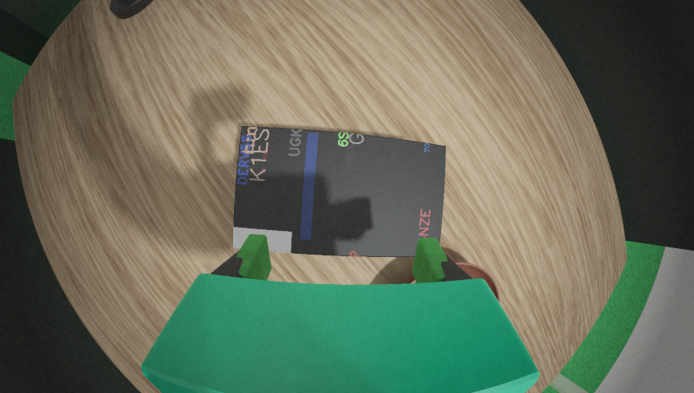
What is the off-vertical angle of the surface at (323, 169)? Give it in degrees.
90°
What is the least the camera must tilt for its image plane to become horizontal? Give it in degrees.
8°
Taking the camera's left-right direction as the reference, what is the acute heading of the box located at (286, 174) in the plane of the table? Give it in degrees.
4°
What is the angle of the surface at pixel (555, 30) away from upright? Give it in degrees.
0°
